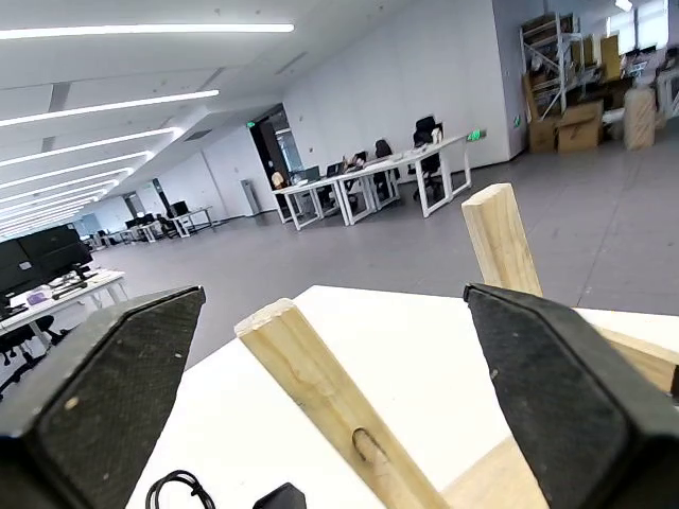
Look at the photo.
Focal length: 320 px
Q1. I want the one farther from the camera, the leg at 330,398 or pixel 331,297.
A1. Pixel 331,297.

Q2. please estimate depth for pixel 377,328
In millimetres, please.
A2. 561 millimetres.

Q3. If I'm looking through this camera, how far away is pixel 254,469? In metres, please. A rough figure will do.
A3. 0.38 metres.

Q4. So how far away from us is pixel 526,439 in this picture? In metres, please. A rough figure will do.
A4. 0.07 metres.

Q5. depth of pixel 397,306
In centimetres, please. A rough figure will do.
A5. 60 centimetres.

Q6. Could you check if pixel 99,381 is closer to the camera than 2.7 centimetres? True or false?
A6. False.

